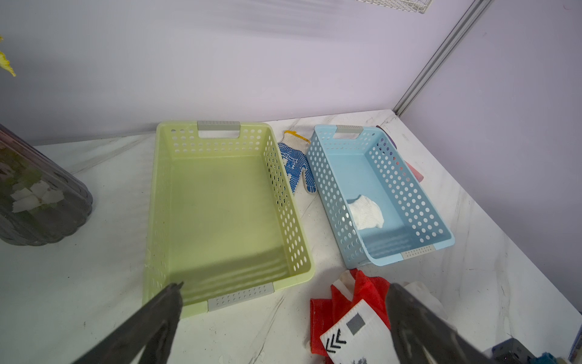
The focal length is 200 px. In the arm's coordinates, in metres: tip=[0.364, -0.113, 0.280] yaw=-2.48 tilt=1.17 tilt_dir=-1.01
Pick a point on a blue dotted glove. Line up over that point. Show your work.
Blue dotted glove: at (294, 146)
Going straight down, the gripper lands at: (243, 338)
Offset right in the image ≈ 0.078 m
Offset up in the image ≈ 0.370 m
Image right, in the arm's axes = (cos(yaw), sin(yaw)) = (cos(-2.48), sin(-2.48)) = (-0.789, -0.614)
Image up, in the arm's axes = (-sin(yaw), cos(yaw)) = (0.614, -0.789)
Move = offset right * image right + offset up * image up = 0.078 * (-0.789, -0.614) + 0.370 * (0.614, -0.789) = (0.166, -0.340) m
New position = tip + move = (0.364, -0.113) + (0.166, -0.340) = (0.530, -0.453) m
Length of the move = sqrt(0.166^2 + (-0.340)^2) = 0.378 m
Already lined up (within 0.02 m)? 0.378 >= 0.02, so no
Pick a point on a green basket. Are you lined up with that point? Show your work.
Green basket: at (227, 243)
Going straight down, the gripper lands at: (243, 338)
Offset right in the image ≈ -0.044 m
Offset up in the image ≈ 0.123 m
Image right, in the arm's axes = (cos(yaw), sin(yaw)) = (cos(-2.48), sin(-2.48)) = (-0.789, -0.614)
Image up, in the arm's axes = (-sin(yaw), cos(yaw)) = (0.614, -0.789)
Move = offset right * image right + offset up * image up = -0.044 * (-0.789, -0.614) + 0.123 * (0.614, -0.789) = (0.110, -0.070) m
New position = tip + move = (0.364, -0.113) + (0.110, -0.070) = (0.474, -0.183) m
Length of the move = sqrt(0.110^2 + (-0.070)^2) = 0.130 m
Lined up (within 0.02 m)? 0.130 >= 0.02, so no
